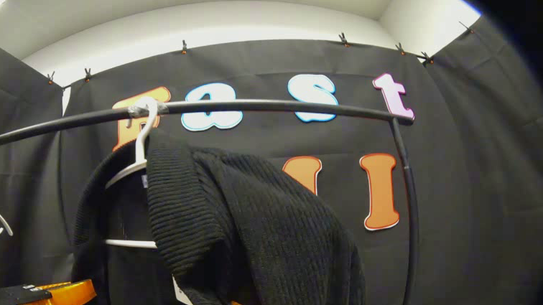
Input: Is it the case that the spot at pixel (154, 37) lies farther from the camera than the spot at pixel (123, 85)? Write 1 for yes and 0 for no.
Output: 1
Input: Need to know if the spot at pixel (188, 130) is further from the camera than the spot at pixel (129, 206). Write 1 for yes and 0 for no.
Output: 1
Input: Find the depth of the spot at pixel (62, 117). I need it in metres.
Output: around 0.857 m
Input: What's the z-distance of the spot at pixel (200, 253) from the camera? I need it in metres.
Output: around 0.110 m
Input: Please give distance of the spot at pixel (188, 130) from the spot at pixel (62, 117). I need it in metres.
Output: around 0.799 m
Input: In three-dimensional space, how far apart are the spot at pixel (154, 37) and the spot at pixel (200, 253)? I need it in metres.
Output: around 1.600 m
